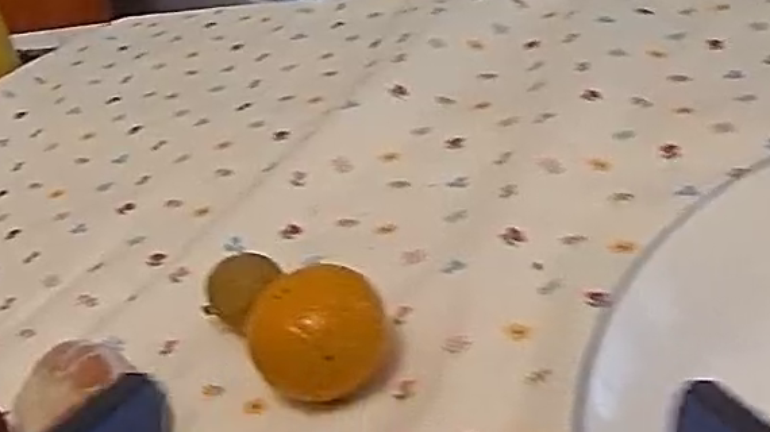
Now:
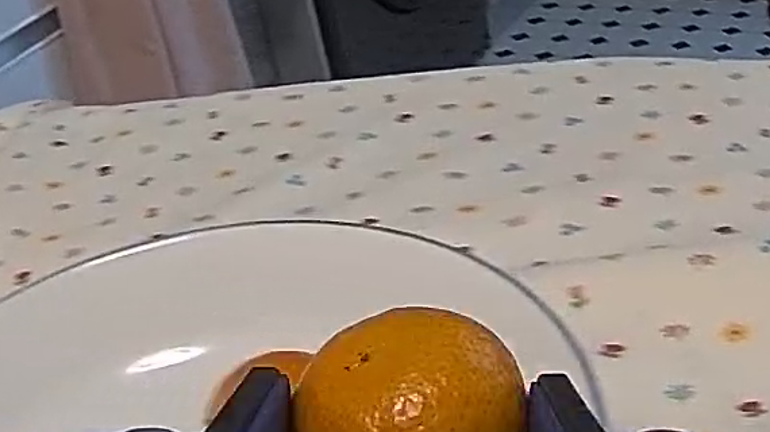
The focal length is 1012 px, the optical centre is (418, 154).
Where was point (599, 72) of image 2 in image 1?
out of view
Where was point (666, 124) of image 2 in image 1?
out of view
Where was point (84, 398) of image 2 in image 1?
out of view
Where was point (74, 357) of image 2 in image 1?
out of view
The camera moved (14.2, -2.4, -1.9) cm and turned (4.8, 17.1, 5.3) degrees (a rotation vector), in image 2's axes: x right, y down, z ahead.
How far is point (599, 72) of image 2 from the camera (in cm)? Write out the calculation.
In image 1: out of view, so can't triangulate
Estimated depth ≈ 46.1 cm
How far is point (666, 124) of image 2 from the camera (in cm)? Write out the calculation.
In image 1: out of view, so can't triangulate
Estimated depth ≈ 40.5 cm
